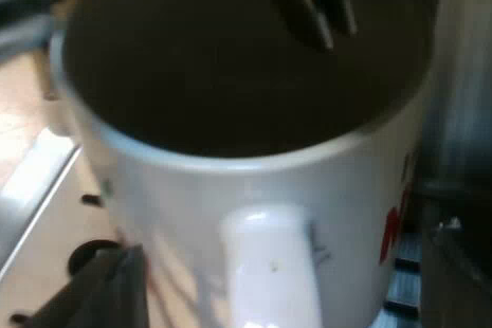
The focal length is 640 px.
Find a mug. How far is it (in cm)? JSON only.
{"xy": [268, 249], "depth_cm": 11.7}
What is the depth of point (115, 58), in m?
0.15
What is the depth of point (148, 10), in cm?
15.3
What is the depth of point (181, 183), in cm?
12.1
